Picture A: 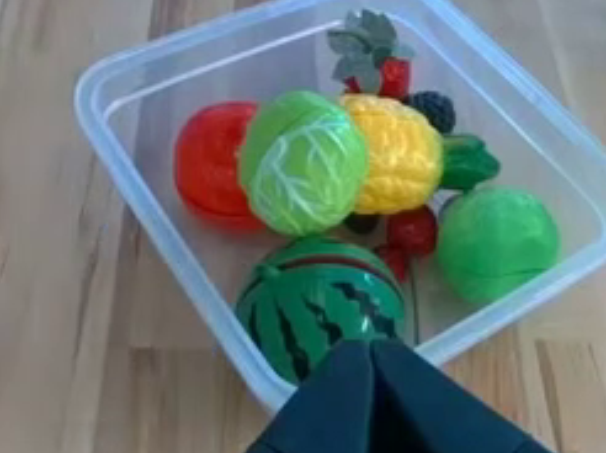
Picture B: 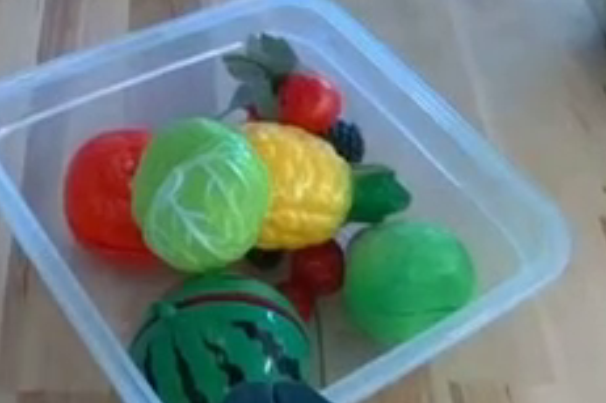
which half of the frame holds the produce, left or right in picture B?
left
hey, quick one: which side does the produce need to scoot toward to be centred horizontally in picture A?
left
